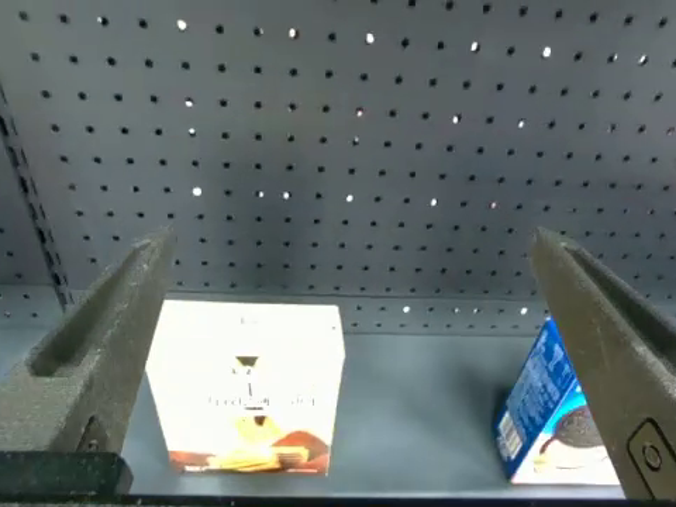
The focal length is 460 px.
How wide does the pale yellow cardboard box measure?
12 centimeters

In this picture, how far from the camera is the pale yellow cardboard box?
29 centimeters

